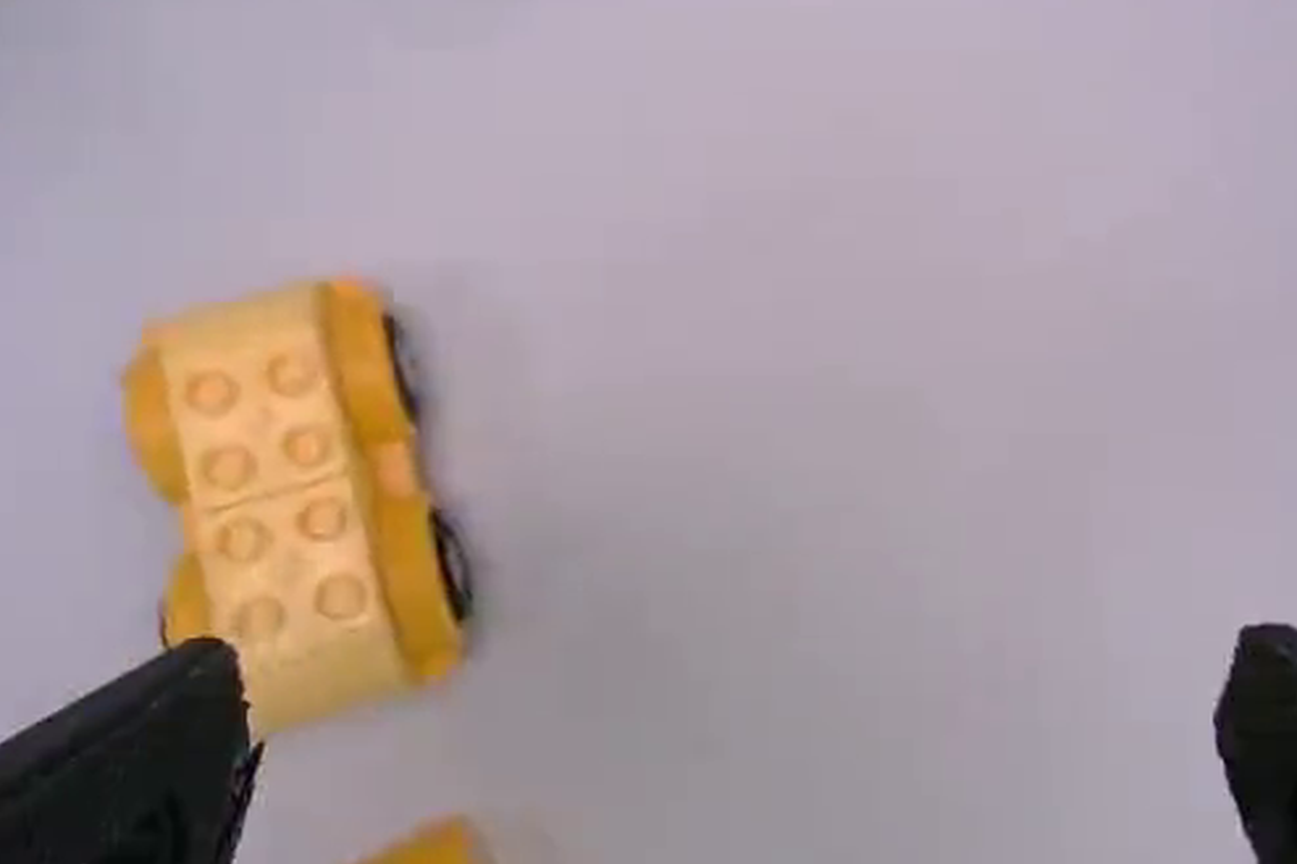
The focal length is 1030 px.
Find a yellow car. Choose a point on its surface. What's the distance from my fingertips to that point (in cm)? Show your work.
Where the fingertips would meet: pixel (740, 691), depth: about 9.5 cm
Yellow car: pixel (271, 400), depth: about 21.4 cm
Ahead = object depth - fingertip depth = 21.4 - 9.5 = 11.9 cm
Right of the fingertips: about -9.7 cm
Down from the fingertips: about -1.7 cm
Distance = sqrt(ahead^2 + right^2 + down^2) = sqrt(11.9^2 + (-9.7)^2 + (-1.7)^2) = 15.4 cm
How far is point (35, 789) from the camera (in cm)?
6.8
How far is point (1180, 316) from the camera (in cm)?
29.9
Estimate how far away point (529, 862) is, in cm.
24.0
